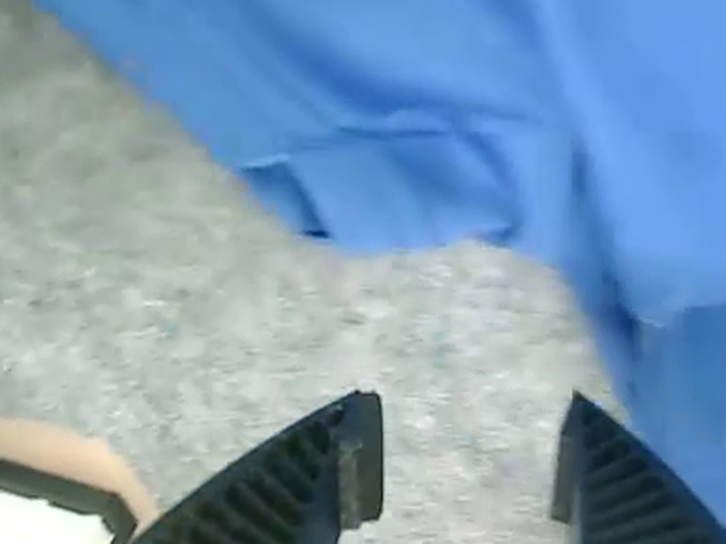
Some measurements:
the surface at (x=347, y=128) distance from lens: 16.2 cm
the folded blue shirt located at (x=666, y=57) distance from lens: 14.2 cm
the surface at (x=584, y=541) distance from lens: 9.6 cm
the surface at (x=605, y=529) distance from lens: 9.8 cm
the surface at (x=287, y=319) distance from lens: 19.3 cm
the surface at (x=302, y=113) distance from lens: 16.3 cm
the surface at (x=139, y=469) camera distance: 23.3 cm
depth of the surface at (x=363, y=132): 16.1 cm
